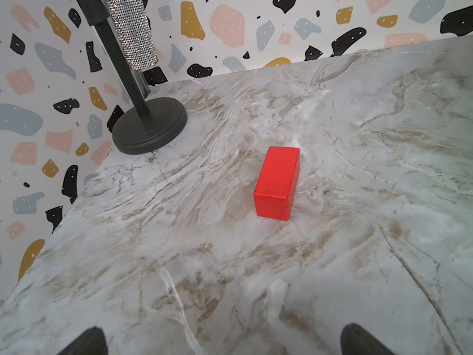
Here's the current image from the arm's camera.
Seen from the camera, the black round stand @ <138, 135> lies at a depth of 321 mm.
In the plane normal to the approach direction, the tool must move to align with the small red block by 43 mm to the right and 9 mm up.
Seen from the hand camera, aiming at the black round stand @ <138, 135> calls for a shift up.
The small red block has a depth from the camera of 197 mm.
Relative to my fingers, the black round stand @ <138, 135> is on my left.
